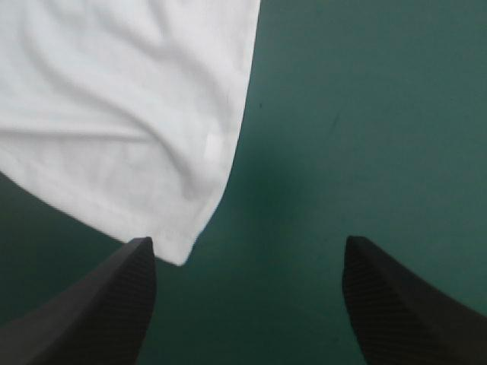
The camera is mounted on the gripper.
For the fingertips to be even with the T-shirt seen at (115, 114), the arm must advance seven inches.
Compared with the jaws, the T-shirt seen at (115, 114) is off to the left.
